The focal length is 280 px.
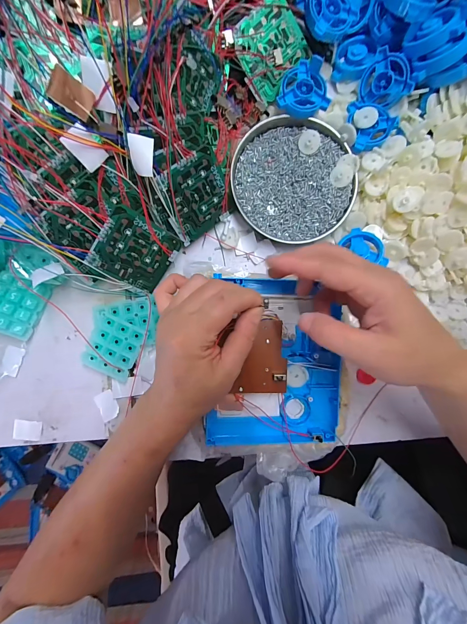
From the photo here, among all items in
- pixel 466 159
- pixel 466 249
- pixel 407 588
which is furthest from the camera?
pixel 466 249

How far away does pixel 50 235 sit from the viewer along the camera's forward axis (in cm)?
24.9

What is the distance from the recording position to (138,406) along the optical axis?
0.809 ft

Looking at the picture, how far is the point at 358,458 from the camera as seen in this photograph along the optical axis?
1.218ft

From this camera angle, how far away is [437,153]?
0.973 feet

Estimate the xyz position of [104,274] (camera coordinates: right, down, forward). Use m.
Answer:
(-0.128, -0.038, 0.281)

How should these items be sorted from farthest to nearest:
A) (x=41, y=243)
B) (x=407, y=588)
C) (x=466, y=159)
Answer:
(x=466, y=159), (x=41, y=243), (x=407, y=588)

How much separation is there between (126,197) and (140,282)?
0.275ft

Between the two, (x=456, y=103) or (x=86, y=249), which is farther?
(x=456, y=103)

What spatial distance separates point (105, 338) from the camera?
0.285 meters

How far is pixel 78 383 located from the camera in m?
0.299

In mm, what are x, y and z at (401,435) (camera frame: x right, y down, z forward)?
(197, 144, 330)

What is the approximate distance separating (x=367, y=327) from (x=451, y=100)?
286 mm

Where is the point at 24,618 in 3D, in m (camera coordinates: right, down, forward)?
(-0.153, 0.223, 0.206)

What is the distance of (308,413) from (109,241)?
0.260 m

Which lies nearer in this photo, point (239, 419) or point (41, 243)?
point (41, 243)

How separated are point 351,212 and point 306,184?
0.195ft

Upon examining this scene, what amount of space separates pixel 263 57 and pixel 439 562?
47.8cm

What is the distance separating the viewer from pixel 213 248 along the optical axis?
0.324m

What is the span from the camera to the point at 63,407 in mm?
299

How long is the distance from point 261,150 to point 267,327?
0.202 metres

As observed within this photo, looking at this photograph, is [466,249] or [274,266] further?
[466,249]

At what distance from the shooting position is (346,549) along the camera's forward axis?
0.716 feet
